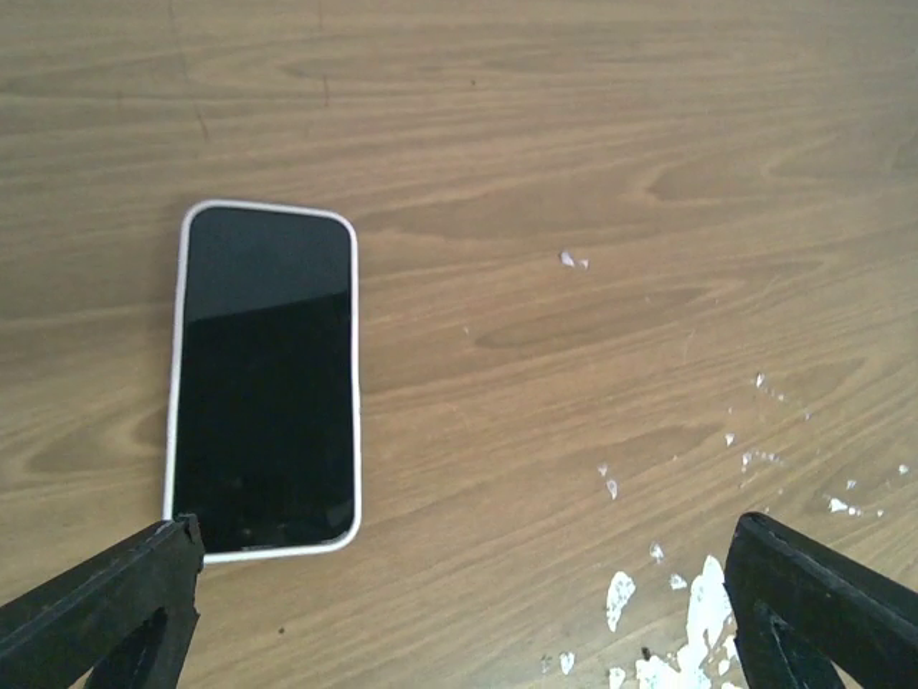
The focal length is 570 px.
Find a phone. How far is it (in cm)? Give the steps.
Position in the image: (263, 462)
Endpoints: (262, 204), (262, 557)
Apparent size = 557 - 204 = 353 px
Real size ≈ 15.1 cm
Depth = focal length * real size / apparent size = 570 * 15.1 / 353 = 24.4 cm
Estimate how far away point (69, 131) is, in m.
0.246
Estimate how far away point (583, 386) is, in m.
0.296
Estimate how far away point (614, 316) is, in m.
0.314
